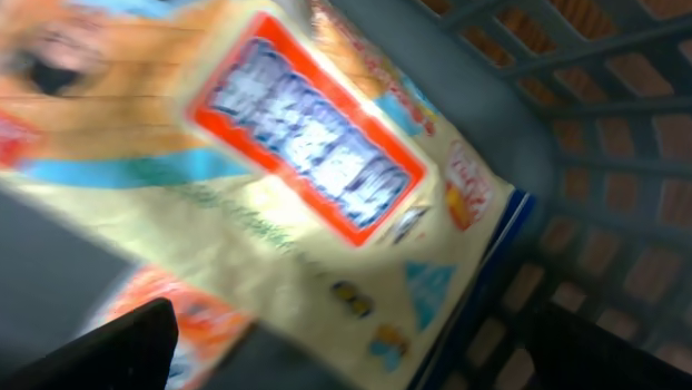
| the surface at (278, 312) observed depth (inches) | 6 |
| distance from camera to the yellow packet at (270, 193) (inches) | 6 |
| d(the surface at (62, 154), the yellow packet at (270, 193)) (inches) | 3 |
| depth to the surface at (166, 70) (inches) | 4 |
